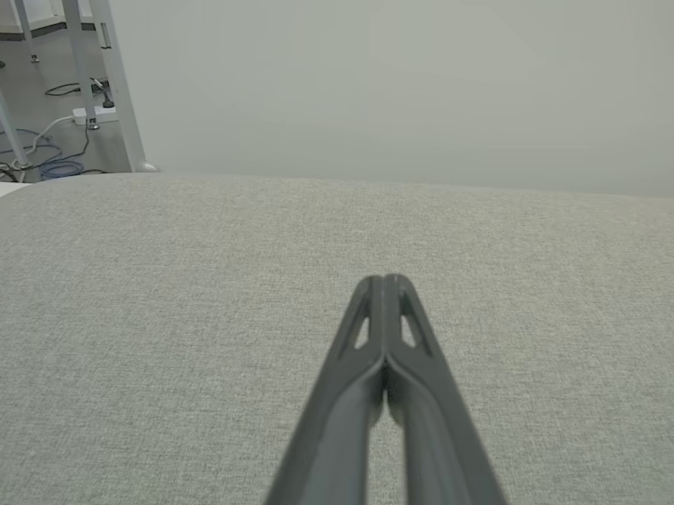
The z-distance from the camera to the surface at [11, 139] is 133 centimeters.
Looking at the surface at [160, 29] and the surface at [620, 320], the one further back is the surface at [160, 29].
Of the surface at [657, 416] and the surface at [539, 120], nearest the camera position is the surface at [657, 416].
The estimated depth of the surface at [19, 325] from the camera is 30 centimeters.
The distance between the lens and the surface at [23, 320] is 30 centimeters.
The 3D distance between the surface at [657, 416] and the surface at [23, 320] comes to 38 centimeters.
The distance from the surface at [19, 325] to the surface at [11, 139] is 131 centimeters.
